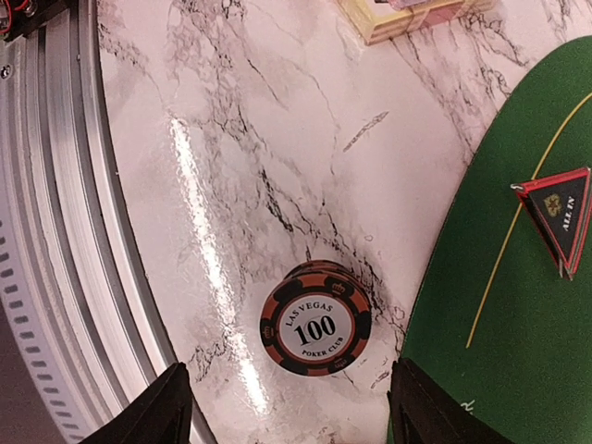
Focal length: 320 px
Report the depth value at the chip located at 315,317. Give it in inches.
4.2in
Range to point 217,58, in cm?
13.9cm
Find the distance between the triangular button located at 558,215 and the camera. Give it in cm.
12.9cm
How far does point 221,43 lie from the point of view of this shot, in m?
0.138m
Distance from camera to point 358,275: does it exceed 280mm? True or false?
False
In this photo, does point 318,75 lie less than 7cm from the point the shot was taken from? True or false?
False
